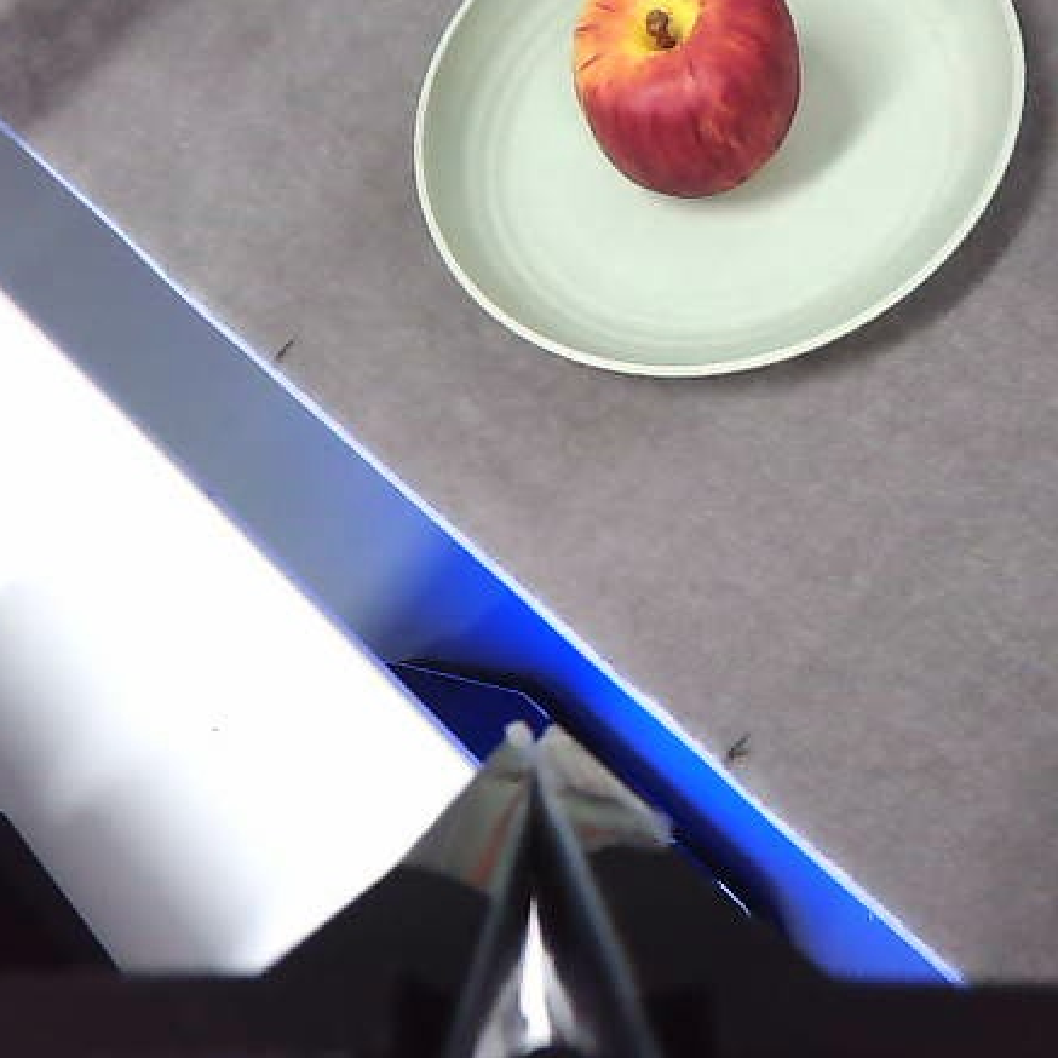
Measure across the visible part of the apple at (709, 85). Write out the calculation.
True size ≈ 6.8 cm
Edge pixels: (577, 85), (797, 85)
Size in pixels = 797 - 577 = 220 px
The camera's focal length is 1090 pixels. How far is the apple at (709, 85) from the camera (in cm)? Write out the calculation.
Depth = focal length · true size / size in pixels = 1090 · 6.8 / 220 = 33.7 cm
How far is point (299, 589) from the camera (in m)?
0.383
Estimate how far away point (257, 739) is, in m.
0.368
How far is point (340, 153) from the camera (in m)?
0.429
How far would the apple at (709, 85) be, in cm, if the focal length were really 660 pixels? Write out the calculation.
Depth = focal length · true size / size in pixels = 660 · 6.8 / 220 = 20.4 cm
